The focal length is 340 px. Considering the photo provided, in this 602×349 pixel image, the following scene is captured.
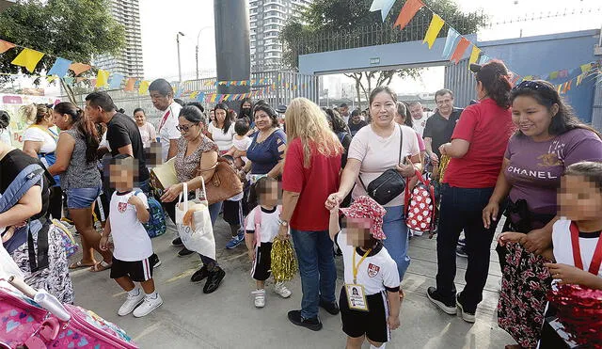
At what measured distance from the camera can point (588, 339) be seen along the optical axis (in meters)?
1.45

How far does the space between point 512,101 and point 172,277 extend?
333 centimetres

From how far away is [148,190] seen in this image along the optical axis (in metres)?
3.99

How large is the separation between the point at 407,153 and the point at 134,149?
262cm

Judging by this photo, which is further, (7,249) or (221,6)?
(221,6)

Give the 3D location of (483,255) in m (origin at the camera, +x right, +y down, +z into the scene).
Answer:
(1.34, 0.59, 2.50)

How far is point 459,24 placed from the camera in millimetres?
17031

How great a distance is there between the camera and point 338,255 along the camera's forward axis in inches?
155

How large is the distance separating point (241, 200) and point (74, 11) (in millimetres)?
16039

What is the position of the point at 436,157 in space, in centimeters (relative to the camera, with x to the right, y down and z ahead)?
(160, -20, 404)

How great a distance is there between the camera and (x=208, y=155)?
3.11 m

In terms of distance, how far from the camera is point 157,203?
306 cm

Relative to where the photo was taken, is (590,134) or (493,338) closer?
(590,134)

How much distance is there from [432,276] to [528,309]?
142 cm

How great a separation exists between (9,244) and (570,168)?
311cm

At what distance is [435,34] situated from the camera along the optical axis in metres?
5.20

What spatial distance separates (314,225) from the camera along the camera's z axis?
244 centimetres

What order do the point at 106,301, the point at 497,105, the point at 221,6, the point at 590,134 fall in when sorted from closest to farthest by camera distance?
the point at 590,134 < the point at 497,105 < the point at 106,301 < the point at 221,6

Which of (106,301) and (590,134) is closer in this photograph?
(590,134)

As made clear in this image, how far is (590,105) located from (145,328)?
12388 millimetres

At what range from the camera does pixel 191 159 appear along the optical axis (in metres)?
3.10

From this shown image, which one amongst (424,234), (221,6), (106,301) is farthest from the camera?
(221,6)

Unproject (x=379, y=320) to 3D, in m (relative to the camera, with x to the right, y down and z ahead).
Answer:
(0.45, 0.83, 1.94)
